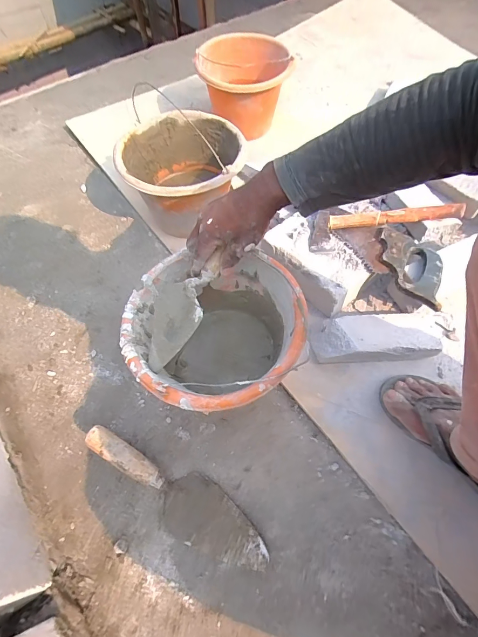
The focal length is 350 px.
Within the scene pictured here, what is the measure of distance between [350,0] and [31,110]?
1.285 m

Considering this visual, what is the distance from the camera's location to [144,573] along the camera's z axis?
1.563ft

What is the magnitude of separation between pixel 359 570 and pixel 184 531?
0.245 meters

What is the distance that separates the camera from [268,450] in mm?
547

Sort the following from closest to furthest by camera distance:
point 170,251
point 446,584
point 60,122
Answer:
point 446,584 → point 170,251 → point 60,122

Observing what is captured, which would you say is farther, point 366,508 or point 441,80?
point 366,508

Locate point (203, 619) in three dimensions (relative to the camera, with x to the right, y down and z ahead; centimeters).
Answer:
(-4.7, 39.1, 45.0)

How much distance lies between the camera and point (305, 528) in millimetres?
492

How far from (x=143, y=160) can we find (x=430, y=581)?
893 millimetres

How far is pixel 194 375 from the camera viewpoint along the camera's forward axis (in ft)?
1.908

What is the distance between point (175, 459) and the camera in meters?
0.548

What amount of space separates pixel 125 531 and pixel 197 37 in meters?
1.702

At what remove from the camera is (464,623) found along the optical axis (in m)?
0.447

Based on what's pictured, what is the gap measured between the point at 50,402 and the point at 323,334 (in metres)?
0.498

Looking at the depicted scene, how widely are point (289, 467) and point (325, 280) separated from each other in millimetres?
323

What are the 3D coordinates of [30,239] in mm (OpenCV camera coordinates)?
(-489, -186, 814)

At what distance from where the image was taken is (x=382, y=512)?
0.505 m

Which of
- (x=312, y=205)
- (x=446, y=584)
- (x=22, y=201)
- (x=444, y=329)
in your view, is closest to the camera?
(x=312, y=205)

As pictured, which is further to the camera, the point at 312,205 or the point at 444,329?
the point at 444,329

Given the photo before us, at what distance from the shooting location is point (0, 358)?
65.3 cm

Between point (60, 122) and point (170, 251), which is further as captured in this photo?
point (60, 122)

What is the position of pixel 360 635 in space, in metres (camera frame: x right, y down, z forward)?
(0.154, 0.402, 0.440)

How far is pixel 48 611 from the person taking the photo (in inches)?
17.38
